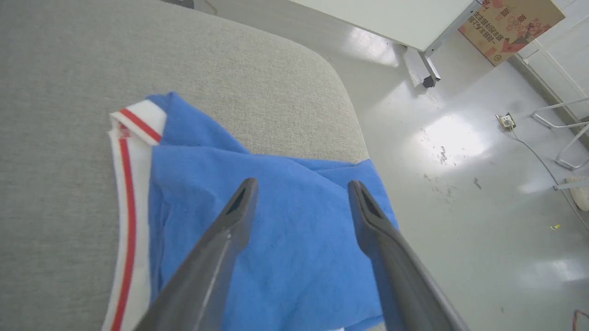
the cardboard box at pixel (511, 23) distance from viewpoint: 163.5 centimeters
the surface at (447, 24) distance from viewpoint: 104.2 centimeters
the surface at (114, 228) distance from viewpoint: 13.6 centimeters
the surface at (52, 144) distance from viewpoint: 13.8 centimeters
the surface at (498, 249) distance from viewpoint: 88.7 centimeters
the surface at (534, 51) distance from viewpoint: 196.7 centimeters
